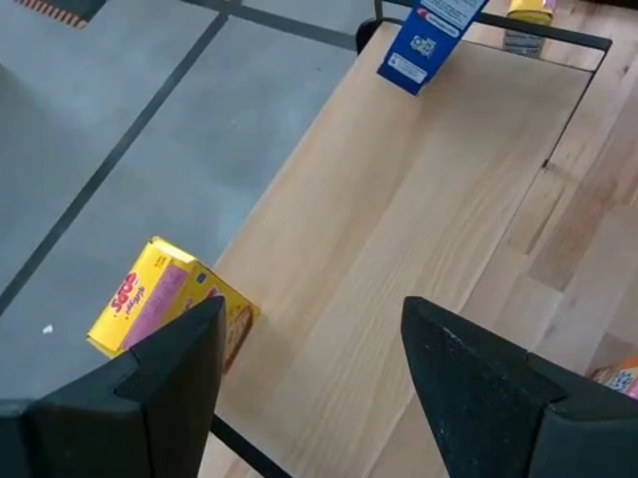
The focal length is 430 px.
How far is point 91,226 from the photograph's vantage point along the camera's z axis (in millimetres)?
1705

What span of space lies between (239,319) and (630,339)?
14.61 inches

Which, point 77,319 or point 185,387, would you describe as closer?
point 185,387

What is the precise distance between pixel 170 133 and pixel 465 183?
66.10 inches

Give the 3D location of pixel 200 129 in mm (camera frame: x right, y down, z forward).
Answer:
(-502, -462, 1778)

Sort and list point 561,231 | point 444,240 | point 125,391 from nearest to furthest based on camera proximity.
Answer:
point 125,391
point 444,240
point 561,231

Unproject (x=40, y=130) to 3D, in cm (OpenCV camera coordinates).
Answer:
(-136.8, -53.4, 199.3)

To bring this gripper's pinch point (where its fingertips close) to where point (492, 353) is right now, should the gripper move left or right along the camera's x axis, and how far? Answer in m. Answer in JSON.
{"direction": "right", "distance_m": 0.029}

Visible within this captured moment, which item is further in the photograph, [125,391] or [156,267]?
[156,267]

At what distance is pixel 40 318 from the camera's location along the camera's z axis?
62.16 inches

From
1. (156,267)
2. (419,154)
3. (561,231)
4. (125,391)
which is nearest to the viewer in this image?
(125,391)

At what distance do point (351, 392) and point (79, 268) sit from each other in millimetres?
1637

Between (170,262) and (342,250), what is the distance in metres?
0.158

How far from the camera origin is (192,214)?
63.84 inches

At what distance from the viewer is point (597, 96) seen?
0.533 meters

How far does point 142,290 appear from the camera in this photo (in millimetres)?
239

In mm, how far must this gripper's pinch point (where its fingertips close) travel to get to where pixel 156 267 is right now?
163

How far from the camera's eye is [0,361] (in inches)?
60.52

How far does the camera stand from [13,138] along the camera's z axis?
2.013m

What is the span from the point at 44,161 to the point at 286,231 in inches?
79.31

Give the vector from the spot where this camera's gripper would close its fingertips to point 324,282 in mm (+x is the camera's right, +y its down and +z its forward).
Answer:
(4, 15, 244)

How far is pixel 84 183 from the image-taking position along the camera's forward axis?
1805 millimetres

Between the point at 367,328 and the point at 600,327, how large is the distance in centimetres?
25.8

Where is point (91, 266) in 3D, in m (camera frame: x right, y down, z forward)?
(-0.903, 0.108, 1.626)

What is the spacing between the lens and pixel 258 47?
6.176 feet

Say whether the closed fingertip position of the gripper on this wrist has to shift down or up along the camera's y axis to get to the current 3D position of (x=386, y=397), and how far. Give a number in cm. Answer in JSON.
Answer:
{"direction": "down", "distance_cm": 9.4}
